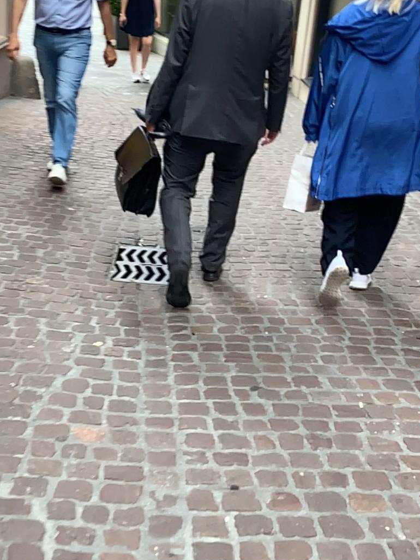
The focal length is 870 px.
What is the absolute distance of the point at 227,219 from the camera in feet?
13.1

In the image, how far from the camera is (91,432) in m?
2.70

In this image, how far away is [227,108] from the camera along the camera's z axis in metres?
3.63

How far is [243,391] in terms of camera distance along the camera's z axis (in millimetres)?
3083

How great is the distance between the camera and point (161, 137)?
374cm

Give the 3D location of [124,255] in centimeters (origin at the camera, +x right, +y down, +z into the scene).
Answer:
(-41, -12, 418)

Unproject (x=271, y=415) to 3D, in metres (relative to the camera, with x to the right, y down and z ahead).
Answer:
(0.21, 0.45, 2.92)

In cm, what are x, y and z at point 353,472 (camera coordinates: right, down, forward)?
(43, 57, 260)

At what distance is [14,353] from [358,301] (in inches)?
64.8

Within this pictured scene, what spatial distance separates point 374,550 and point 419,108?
2.08 metres

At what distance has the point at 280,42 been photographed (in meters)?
3.68

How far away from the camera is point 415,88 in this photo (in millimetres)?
3647

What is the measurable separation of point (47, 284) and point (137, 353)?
2.53 ft

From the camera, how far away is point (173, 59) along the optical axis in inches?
143

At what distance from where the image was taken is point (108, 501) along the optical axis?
2356 mm
